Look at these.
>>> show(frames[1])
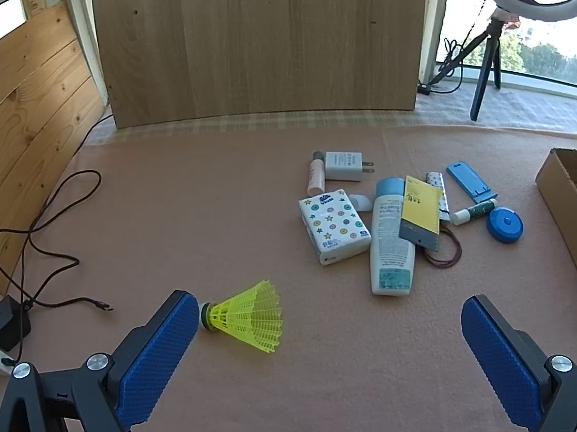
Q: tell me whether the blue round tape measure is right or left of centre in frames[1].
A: right
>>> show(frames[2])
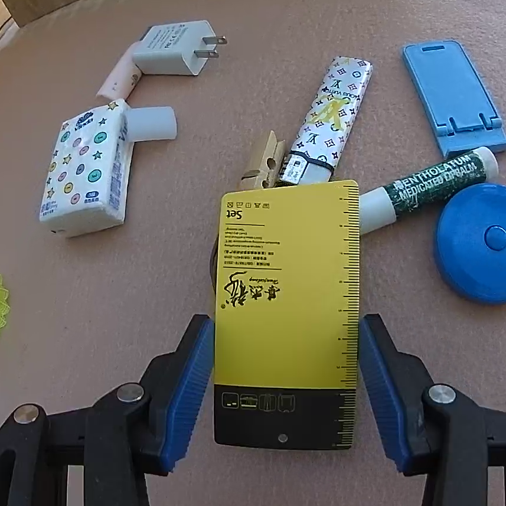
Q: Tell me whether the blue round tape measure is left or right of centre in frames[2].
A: right
